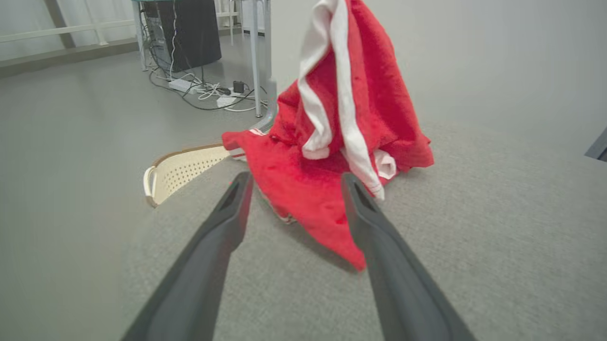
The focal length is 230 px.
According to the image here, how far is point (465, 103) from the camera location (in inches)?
25.09

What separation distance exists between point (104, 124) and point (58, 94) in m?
0.65

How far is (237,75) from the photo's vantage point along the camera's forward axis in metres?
1.69

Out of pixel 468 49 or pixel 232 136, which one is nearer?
pixel 232 136

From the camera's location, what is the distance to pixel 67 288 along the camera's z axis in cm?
50.5

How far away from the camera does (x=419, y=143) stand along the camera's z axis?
225mm

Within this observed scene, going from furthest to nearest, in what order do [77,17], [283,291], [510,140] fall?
[77,17]
[510,140]
[283,291]

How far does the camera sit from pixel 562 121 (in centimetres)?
53.7

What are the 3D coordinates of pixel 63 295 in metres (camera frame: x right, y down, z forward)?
(-0.548, 0.303, 0.494)

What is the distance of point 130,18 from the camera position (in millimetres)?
1917

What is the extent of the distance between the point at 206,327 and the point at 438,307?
0.06 metres

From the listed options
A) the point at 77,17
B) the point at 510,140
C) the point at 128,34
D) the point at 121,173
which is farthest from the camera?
the point at 128,34

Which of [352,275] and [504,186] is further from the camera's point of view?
[504,186]

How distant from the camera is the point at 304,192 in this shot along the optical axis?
0.20 m

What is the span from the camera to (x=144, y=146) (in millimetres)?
1045

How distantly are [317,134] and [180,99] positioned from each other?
1509mm

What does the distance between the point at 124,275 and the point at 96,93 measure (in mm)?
1886

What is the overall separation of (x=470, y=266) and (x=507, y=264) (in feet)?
0.10

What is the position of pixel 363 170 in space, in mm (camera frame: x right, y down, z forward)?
(49, 6, 191)

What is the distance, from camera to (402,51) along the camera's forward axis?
2.159ft

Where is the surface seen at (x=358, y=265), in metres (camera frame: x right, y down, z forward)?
(0.040, 0.074, 0.166)

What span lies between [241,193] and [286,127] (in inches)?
7.25
